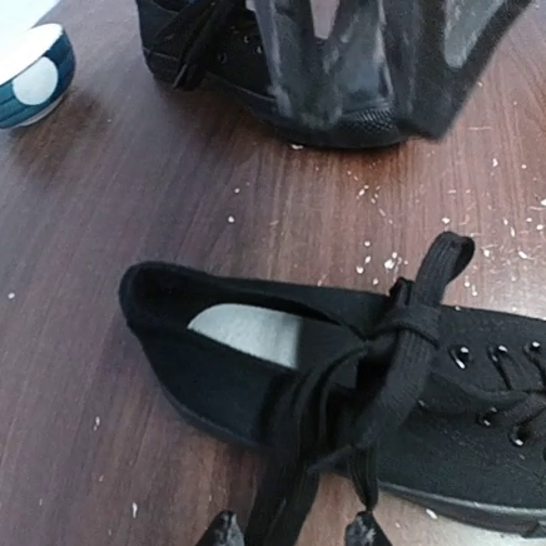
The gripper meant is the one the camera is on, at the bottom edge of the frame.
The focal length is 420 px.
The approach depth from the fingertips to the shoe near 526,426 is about 4 centimetres.
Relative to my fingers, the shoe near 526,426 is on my right.
